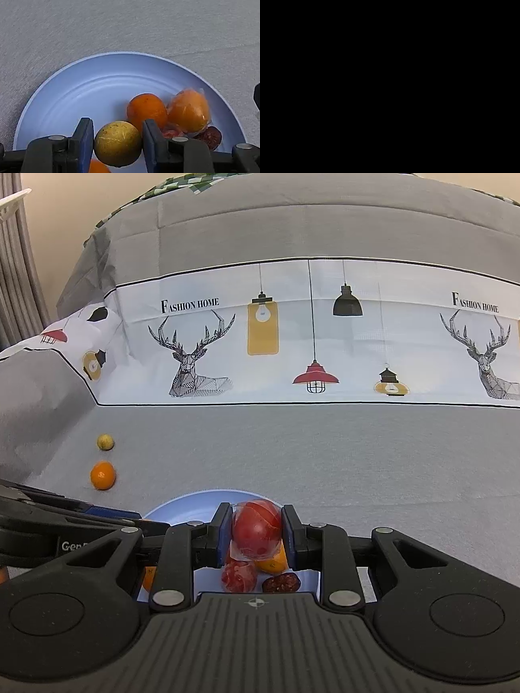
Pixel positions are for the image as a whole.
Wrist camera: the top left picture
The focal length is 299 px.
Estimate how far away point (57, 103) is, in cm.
25.0
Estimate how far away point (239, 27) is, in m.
0.379
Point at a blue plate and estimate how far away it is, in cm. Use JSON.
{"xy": [88, 90], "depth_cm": 26.7}
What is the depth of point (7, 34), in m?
0.295
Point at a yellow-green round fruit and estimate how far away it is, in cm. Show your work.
Pixel: (117, 142)
Edges: (118, 120), (118, 167)
Size in the image = 167 - 120 = 47 px
Actual size ~ 2.2 cm
Depth = focal length * actual size / size in the image = 299 * 2.2 / 47 = 14.0 cm
